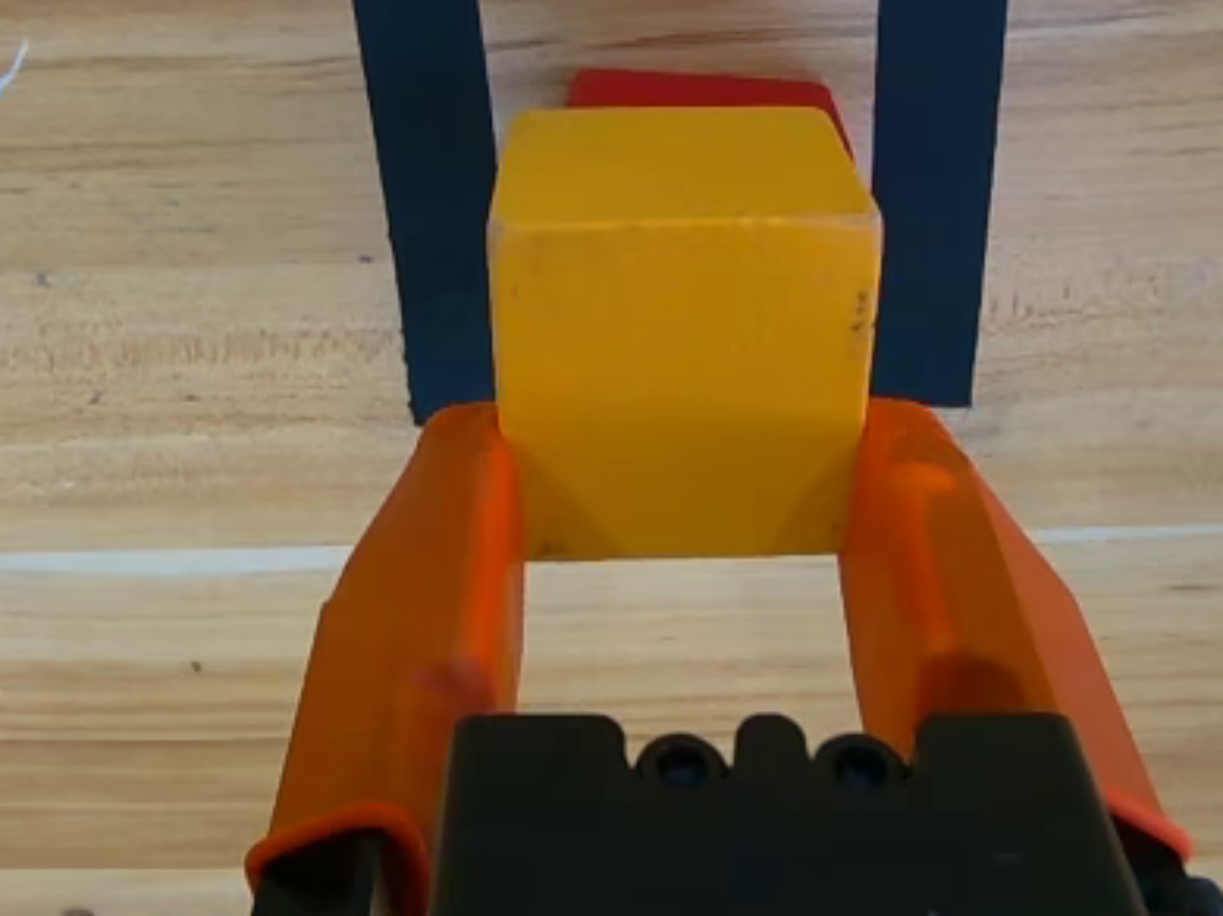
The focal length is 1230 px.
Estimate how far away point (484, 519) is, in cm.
12.1
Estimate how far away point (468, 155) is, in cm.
20.4
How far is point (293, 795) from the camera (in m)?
0.09
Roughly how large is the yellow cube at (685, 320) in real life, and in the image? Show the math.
Actual span ≈ 5.4 cm
Edge pixels: (685, 105), (685, 556)
Apparent span = 556 − 105 = 451 px
